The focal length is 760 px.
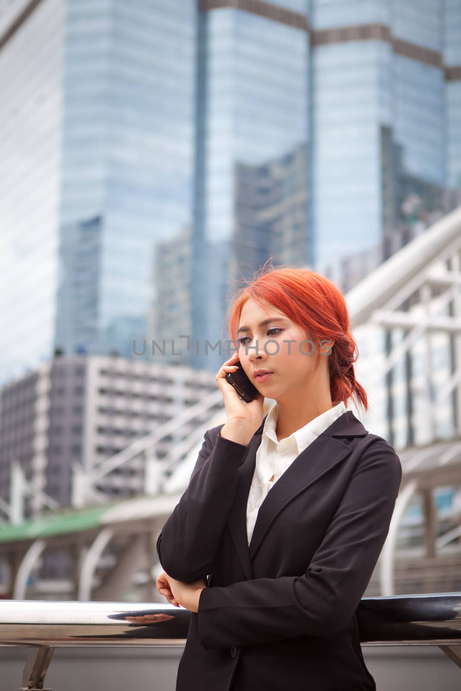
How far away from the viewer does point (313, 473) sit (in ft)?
5.36

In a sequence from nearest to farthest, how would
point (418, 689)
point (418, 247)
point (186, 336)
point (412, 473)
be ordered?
point (418, 689), point (186, 336), point (412, 473), point (418, 247)

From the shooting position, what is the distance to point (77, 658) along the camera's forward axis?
201 cm

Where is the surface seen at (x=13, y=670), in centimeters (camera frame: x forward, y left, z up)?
(188, 54, -81)

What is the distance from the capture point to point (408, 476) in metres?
22.9

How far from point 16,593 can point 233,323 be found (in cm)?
3727

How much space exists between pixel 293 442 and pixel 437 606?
18.0 inches

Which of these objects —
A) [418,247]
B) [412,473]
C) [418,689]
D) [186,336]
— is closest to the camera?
[418,689]

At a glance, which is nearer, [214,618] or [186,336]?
[214,618]

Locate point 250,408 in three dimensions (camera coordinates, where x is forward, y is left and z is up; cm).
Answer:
(173, -5, -14)

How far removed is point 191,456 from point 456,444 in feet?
36.4

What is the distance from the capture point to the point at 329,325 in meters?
1.75

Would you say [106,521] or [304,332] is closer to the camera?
[304,332]

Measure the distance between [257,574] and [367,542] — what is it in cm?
25

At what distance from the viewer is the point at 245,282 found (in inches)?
76.0

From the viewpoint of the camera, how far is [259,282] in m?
1.77

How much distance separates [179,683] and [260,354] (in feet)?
2.45

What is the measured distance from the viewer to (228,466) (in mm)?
1614

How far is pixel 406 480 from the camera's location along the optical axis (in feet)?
75.4

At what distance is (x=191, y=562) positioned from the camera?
161cm

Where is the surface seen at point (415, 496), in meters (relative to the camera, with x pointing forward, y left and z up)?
(63.84, -15.64, -12.77)

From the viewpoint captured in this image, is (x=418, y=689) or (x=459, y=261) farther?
(x=459, y=261)

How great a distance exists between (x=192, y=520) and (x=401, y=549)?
70670 millimetres
